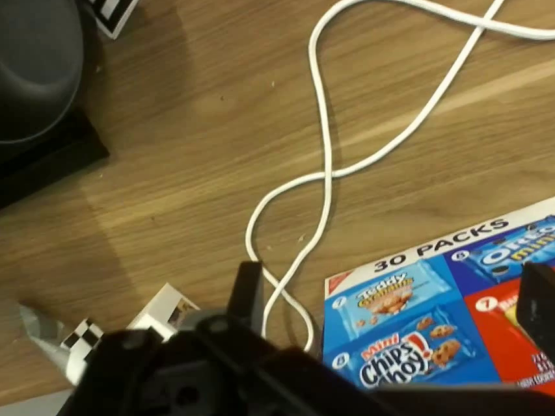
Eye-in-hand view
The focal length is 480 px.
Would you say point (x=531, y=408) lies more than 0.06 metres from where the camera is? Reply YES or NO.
YES.
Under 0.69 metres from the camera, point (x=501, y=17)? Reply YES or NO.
YES.
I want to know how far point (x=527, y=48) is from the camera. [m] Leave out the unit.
0.394
